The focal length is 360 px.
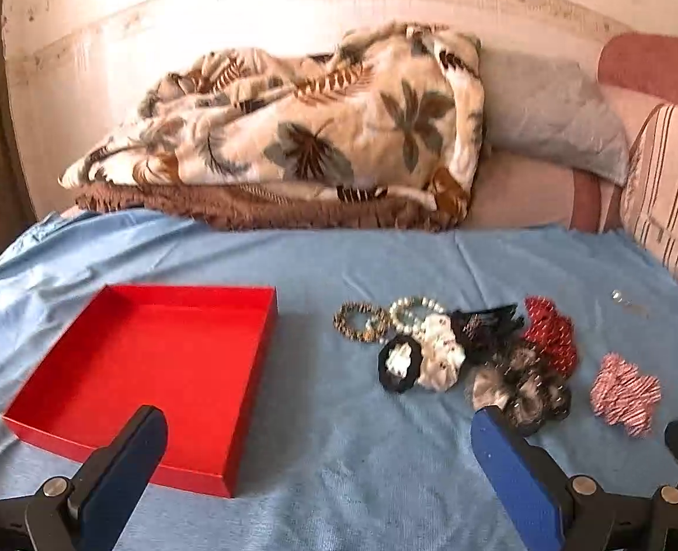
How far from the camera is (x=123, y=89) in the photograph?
0.811 m

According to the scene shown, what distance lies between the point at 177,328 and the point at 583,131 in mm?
768

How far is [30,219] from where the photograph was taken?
906 millimetres

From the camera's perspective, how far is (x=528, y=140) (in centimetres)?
56.6

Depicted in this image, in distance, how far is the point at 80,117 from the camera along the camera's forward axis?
84.2cm

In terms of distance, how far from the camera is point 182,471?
0.647 ft

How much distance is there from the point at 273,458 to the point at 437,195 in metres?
0.519

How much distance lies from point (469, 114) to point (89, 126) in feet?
3.514

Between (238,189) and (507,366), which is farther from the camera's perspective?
(238,189)

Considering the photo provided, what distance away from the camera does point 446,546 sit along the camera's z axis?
0.180 m

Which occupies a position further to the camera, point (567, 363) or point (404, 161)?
point (404, 161)

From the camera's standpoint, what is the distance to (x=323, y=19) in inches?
28.76

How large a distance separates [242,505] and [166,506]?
0.058 m

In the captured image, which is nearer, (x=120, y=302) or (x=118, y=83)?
(x=120, y=302)

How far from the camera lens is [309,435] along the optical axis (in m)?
0.269

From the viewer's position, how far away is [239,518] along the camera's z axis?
199 mm

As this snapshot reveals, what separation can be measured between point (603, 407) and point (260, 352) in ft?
1.108

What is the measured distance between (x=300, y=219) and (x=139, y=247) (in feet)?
0.945

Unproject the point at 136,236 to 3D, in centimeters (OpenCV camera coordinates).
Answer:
(-36.5, -7.7, 57.8)

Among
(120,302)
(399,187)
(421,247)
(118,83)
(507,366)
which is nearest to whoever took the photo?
(507,366)

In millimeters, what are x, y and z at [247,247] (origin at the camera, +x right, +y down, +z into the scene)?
(-144, -45, 558)

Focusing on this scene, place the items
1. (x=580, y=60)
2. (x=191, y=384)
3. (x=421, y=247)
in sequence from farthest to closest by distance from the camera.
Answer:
1. (x=580, y=60)
2. (x=421, y=247)
3. (x=191, y=384)

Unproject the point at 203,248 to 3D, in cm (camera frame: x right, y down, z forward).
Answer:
(-22.3, -4.7, 56.3)
